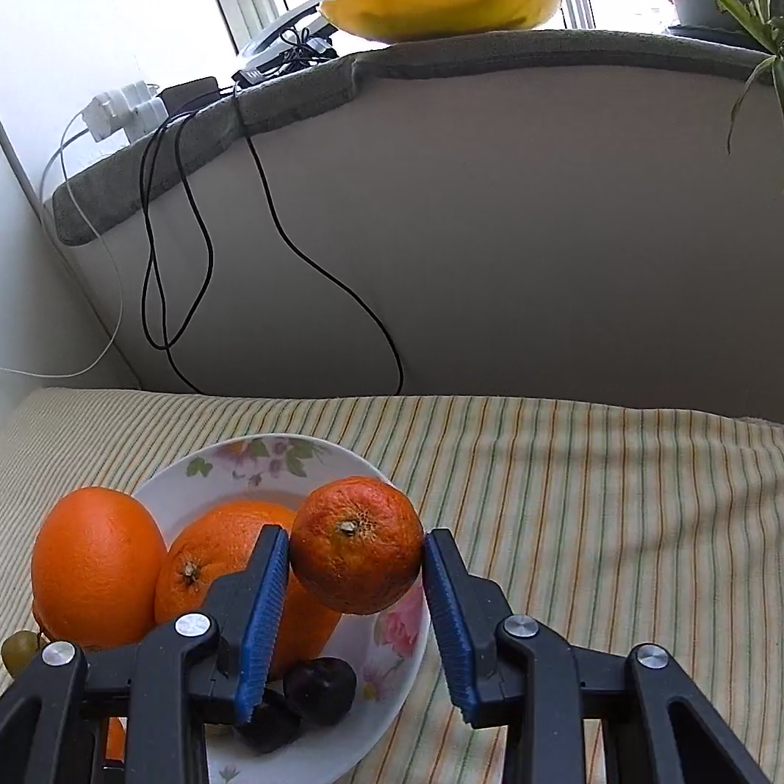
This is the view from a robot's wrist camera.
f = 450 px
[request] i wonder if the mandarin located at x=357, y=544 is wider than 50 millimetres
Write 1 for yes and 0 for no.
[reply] 0
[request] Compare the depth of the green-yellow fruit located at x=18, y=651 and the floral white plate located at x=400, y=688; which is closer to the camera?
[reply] The floral white plate.
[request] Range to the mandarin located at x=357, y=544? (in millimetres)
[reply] 110 millimetres.
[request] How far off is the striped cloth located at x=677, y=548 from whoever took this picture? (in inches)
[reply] Estimated at 5.9 inches.
